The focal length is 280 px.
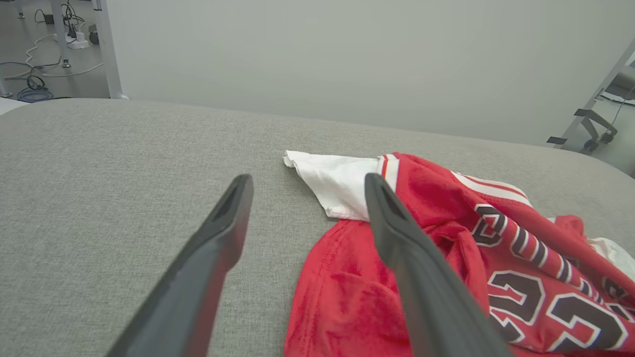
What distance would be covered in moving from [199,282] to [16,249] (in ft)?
0.730

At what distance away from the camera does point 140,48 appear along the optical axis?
554 millimetres

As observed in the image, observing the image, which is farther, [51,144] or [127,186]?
[51,144]

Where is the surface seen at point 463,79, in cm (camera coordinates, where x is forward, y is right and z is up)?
(68.5, 34.7, 23.8)

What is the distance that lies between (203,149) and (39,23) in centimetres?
235.3

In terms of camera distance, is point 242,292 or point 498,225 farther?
point 498,225

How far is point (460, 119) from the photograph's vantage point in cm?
75.8

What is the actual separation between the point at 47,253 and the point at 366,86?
2.088ft

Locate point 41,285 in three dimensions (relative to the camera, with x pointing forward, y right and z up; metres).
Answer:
(0.168, -0.180, -0.071)

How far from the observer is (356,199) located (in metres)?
0.255

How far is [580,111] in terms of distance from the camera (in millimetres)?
785

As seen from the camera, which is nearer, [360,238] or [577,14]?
[360,238]

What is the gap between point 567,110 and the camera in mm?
777

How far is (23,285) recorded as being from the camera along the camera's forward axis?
0.165m

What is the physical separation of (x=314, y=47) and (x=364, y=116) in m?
0.215

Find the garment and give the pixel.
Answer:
(447, 243)

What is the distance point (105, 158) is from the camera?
0.269m

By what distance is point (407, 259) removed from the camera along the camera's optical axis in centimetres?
7.5
